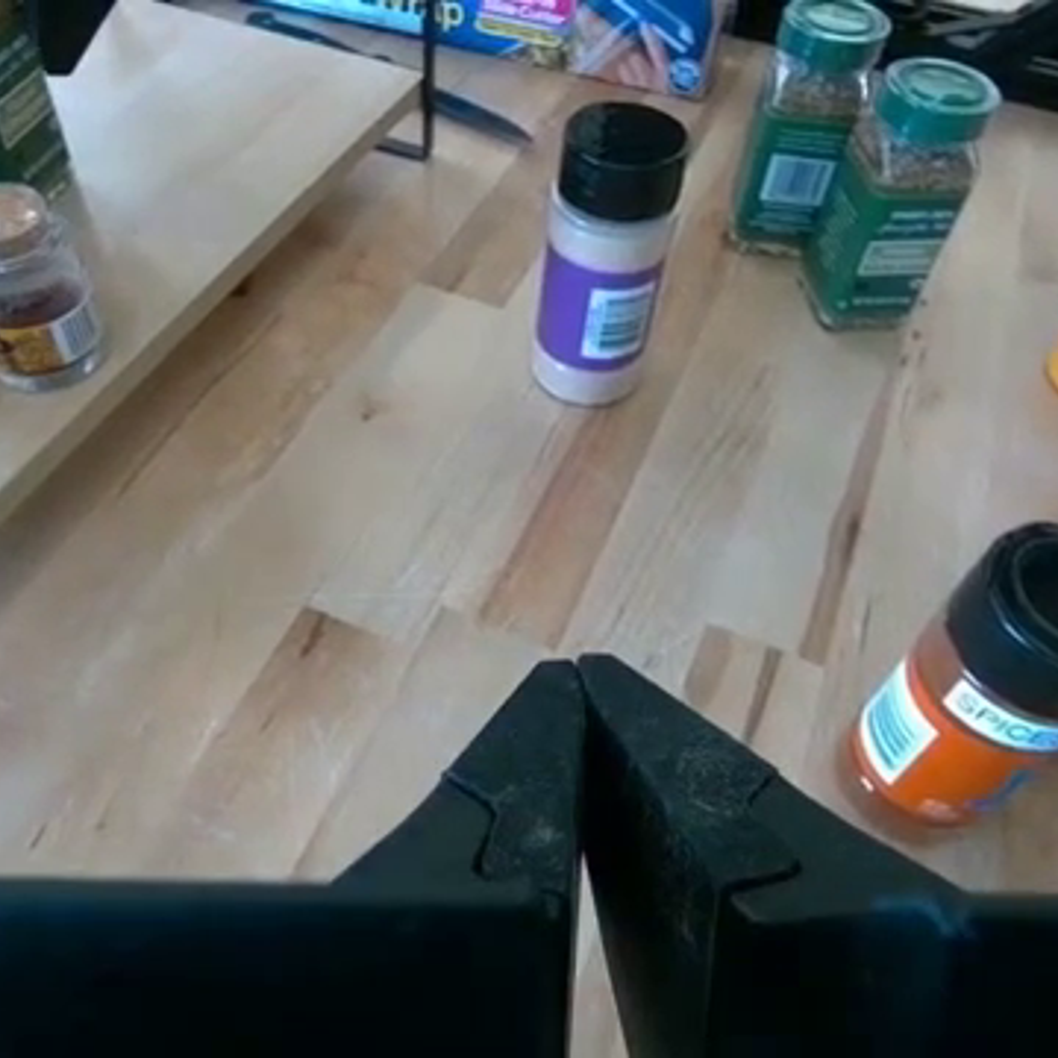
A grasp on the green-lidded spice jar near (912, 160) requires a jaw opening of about 0.051 m.
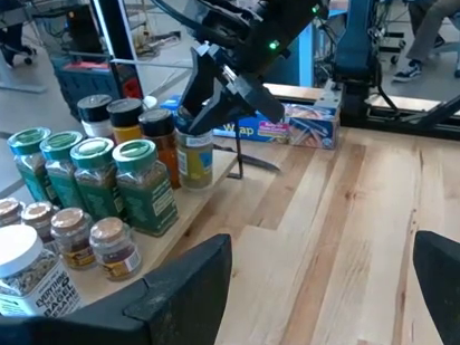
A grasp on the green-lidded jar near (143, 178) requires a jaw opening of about 0.050 m.
